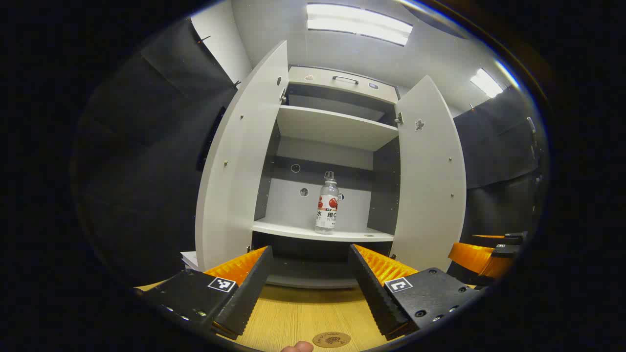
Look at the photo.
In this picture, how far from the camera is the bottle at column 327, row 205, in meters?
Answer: approx. 0.454 m
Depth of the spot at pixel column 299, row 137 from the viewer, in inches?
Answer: approx. 28.1 in
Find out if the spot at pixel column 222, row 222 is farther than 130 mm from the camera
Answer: yes
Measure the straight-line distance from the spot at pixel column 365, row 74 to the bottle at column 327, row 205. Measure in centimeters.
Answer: approx. 207.8 cm
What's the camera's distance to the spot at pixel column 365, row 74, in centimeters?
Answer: approx. 153.6 cm
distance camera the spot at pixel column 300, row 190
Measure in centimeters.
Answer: approx. 68.7 cm
